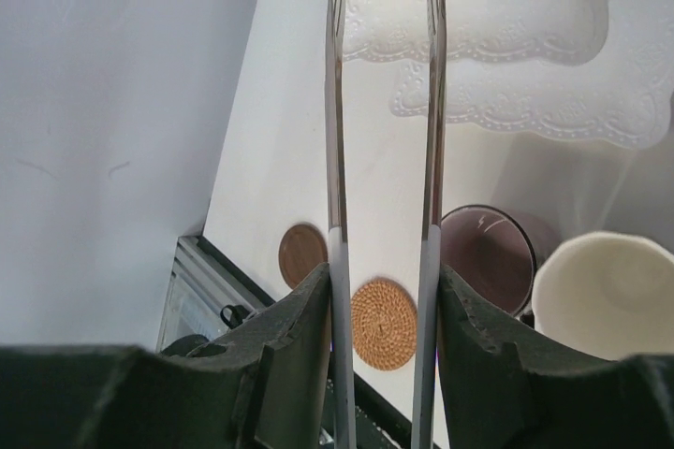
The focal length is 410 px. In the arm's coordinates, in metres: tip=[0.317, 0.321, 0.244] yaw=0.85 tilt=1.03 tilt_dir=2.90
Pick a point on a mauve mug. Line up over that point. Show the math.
Mauve mug: at (498, 242)
Spot straight below the gripper: (526, 245)
Gap right in the picture ≈ -0.049 m
Gap up in the picture ≈ -0.005 m
Picture right, in the arm's axes = (cos(yaw), sin(yaw)) = (cos(0.85), sin(0.85)) = (0.660, 0.751)
Picture up, in the arm's axes = (-sin(yaw), cos(yaw)) = (-0.751, 0.660)
Move = gap right × picture right + gap up × picture up = -0.049 × (0.660, 0.751) + (-0.005) × (-0.751, 0.660) = (-0.029, -0.040) m
New position = tip + move = (0.317, 0.321) + (-0.029, -0.040) = (0.288, 0.281) m
Distance to move = √((-0.029)² + (-0.040)²) = 0.049 m
Lined up before moving (within 0.02 m)? 0.049 ≥ 0.02, so no
